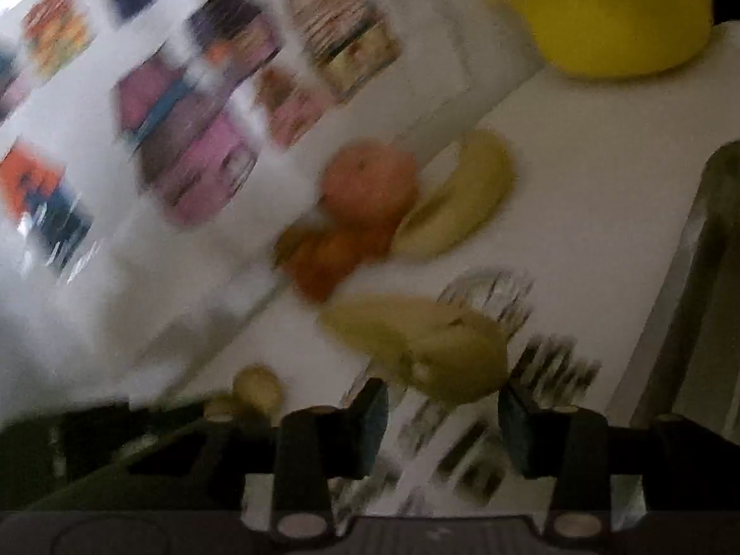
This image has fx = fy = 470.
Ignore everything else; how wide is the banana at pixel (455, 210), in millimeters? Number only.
36
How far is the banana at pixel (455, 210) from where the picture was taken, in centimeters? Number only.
27.4
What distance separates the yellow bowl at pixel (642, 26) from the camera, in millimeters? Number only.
295
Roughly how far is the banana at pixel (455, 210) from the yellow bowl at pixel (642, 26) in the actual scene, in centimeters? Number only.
20.8
